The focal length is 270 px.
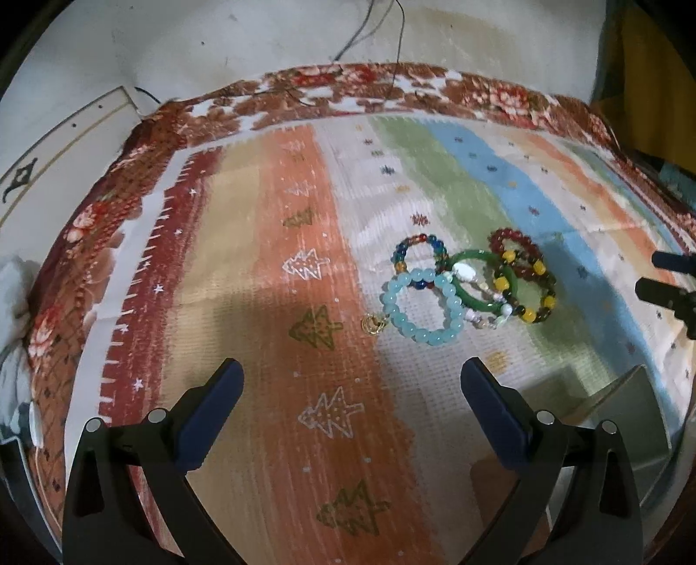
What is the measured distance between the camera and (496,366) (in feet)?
0.595

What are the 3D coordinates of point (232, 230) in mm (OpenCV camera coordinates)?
(-140, -66, 283)

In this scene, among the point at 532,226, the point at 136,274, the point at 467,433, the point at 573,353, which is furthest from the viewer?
the point at 532,226

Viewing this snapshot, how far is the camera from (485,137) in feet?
1.539

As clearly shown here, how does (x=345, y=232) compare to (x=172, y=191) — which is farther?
(x=172, y=191)

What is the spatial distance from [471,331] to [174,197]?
438 mm

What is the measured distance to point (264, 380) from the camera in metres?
0.179

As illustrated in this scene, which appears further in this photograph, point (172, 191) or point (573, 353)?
point (172, 191)

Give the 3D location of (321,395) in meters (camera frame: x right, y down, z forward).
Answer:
(-0.021, 0.074, 0.172)

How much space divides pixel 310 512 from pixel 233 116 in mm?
765

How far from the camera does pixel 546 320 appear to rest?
20.6 centimetres

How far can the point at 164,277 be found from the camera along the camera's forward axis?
0.243 metres

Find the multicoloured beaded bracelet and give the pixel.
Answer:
(419, 252)

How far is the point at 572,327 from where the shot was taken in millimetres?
199

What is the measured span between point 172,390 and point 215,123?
645 mm

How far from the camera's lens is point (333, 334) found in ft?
0.670

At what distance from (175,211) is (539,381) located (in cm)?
47.6

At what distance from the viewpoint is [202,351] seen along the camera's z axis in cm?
19.2

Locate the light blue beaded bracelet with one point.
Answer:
[419,306]
